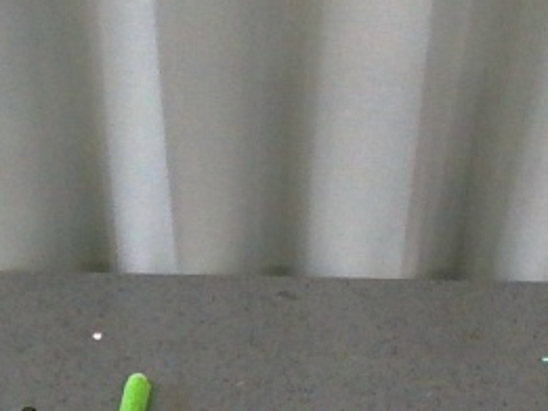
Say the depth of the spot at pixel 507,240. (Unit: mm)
~654 millimeters

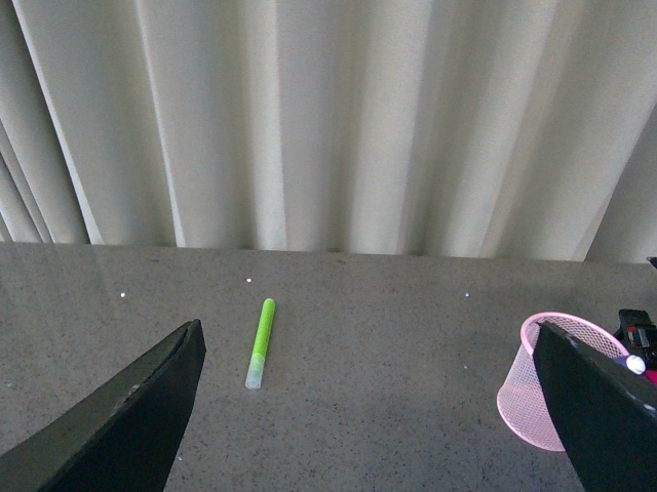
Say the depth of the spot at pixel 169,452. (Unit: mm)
~85 millimeters

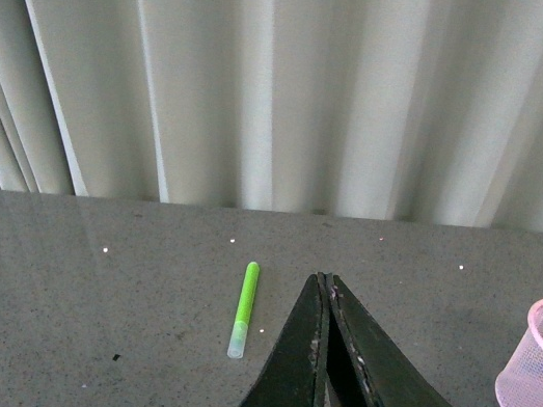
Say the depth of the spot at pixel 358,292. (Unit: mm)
~493 millimeters

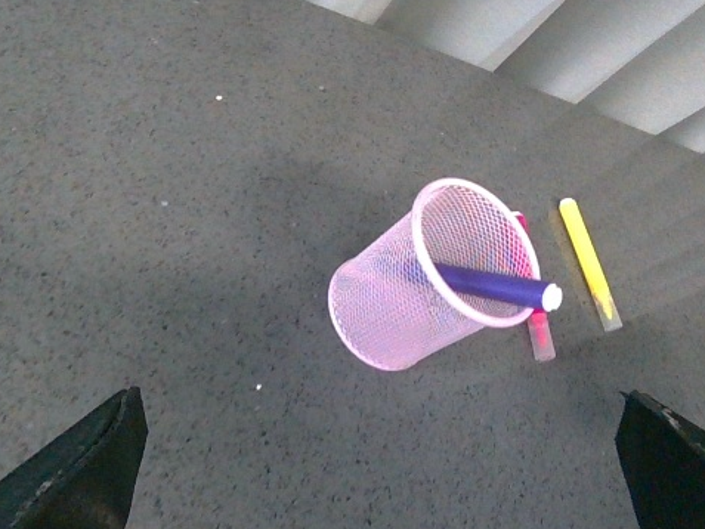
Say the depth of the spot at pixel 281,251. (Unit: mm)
~368 millimeters

